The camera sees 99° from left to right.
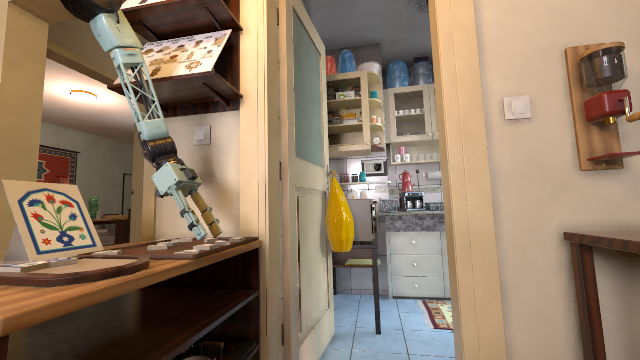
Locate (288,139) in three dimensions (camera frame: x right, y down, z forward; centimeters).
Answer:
(-15.3, -19.7, 134.2)

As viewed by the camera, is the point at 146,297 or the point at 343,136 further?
the point at 343,136

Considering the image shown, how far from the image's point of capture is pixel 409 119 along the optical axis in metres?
3.256

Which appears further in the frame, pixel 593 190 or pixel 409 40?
pixel 409 40

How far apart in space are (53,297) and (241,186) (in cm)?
76.9

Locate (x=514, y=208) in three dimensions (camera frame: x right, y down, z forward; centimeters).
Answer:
(68.3, 10.0, 97.0)

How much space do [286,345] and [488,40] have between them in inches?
59.41

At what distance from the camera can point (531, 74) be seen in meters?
1.000

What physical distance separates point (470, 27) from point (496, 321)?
1.060 m

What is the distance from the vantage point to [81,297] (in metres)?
0.427

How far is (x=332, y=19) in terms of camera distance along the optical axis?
256.0 centimetres

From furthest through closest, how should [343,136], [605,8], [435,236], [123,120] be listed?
[123,120]
[343,136]
[435,236]
[605,8]

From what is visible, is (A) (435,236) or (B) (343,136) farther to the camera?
(B) (343,136)

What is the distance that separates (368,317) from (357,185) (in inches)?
48.28

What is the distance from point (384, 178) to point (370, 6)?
156.2 centimetres

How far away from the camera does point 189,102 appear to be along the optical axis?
122.7 centimetres

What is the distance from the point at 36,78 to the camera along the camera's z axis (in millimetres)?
1662

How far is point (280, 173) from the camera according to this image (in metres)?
1.324

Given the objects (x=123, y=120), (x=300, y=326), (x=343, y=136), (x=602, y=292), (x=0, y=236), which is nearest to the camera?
(x=602, y=292)

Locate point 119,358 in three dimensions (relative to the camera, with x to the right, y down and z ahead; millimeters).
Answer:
(-434, 386, 598)

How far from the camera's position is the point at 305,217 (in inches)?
59.27

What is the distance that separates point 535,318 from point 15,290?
134.3 cm

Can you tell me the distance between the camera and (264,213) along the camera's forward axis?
1.135 m
